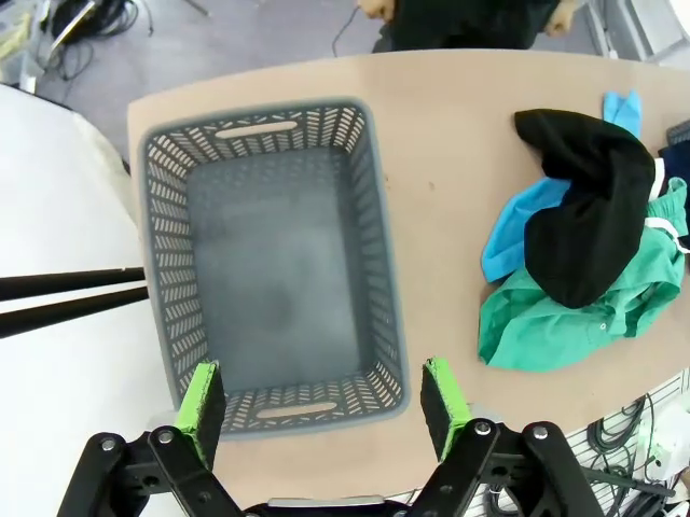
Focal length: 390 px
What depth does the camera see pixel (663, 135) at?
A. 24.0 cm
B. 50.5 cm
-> B
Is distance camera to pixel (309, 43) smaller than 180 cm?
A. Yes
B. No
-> A
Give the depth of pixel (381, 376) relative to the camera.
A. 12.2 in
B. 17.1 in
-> B
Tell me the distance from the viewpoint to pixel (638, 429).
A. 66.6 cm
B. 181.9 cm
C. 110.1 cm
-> A
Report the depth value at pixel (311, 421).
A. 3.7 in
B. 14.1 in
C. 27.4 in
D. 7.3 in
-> B
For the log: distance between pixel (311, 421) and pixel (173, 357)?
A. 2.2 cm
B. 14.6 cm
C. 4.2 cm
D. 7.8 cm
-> B
